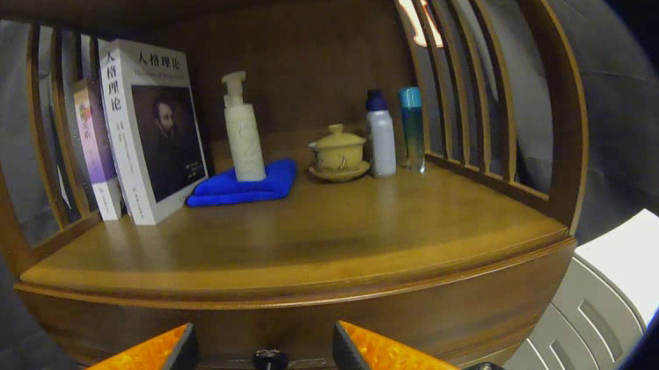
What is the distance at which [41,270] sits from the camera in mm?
162

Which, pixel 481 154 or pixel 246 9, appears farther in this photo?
pixel 246 9

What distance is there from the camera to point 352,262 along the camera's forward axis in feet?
0.623

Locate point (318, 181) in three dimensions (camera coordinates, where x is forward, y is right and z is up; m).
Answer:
(0.396, -0.014, 0.006)

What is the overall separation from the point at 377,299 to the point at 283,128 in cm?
37.6

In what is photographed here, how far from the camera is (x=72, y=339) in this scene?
0.148 meters

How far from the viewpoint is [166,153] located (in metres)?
0.319

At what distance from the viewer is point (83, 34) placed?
10.59 inches

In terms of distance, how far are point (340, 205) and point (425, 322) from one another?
163 mm

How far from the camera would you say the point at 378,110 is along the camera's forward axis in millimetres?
370

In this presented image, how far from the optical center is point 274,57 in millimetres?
440

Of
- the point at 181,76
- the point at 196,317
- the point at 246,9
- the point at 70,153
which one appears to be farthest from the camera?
the point at 246,9

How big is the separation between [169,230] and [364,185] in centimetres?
23.6

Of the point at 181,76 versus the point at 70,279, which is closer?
the point at 70,279

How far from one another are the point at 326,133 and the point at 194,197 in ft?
0.830

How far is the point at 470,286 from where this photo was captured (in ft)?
0.561

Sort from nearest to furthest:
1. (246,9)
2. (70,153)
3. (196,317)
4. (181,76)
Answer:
(196,317)
(70,153)
(181,76)
(246,9)

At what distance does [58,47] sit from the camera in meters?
0.211

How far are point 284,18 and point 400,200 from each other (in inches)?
15.72

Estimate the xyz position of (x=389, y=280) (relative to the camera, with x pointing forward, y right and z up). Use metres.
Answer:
(0.171, 0.040, -0.067)

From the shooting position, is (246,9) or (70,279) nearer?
(70,279)

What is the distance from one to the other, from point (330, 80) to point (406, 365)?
0.466 metres

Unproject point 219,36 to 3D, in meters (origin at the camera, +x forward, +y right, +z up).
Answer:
(0.417, -0.171, 0.306)
